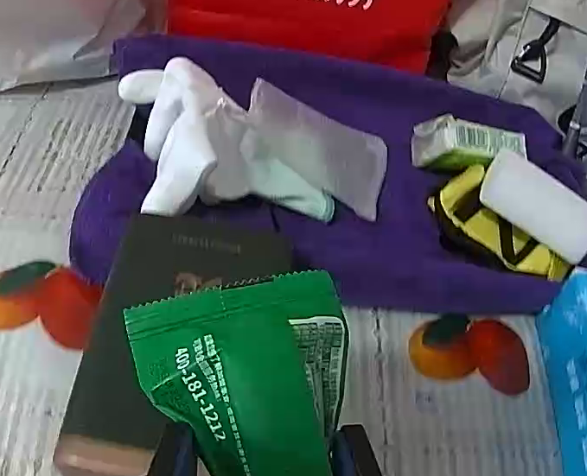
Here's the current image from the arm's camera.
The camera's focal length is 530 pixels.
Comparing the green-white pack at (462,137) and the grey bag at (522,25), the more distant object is the grey bag.
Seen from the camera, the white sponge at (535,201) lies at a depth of 12.5 in.
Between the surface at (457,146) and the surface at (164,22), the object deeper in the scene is the surface at (164,22).
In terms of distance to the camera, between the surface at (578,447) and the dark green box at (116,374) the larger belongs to the surface at (578,447).
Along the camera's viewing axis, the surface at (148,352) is 4.8 in out.
